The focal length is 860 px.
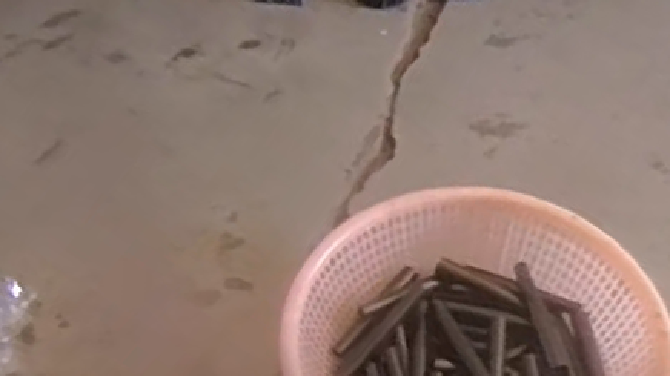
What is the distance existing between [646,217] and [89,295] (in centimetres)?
74.2

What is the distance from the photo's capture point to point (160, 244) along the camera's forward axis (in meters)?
1.16

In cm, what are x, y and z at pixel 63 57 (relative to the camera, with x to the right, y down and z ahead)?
(-43.4, -20.8, 138.9)

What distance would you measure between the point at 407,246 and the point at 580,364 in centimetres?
24.2

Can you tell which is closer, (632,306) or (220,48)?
(632,306)

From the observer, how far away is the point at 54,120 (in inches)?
51.73

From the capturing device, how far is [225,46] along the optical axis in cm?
142.5

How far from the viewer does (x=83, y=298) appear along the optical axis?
43.66 inches

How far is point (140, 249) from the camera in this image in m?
1.16

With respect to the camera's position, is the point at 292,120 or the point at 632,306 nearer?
the point at 632,306

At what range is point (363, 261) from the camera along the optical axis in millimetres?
1028

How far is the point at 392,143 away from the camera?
50.05 inches

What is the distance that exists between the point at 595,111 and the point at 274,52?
51.0 centimetres

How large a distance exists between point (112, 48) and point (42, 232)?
36.7cm

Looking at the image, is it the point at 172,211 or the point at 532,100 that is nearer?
the point at 172,211

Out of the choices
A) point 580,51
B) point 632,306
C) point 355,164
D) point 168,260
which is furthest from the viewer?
point 580,51

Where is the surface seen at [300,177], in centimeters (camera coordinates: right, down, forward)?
(-4.9, -1.5, 123.0)

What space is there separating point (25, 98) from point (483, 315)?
2.584ft

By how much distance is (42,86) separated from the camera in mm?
1350

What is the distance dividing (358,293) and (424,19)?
0.59 m

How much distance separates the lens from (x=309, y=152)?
1.26m

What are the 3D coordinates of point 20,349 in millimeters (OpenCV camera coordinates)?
(-383, 197, 1035)

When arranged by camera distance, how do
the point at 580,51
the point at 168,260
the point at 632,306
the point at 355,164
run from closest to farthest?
the point at 632,306, the point at 168,260, the point at 355,164, the point at 580,51
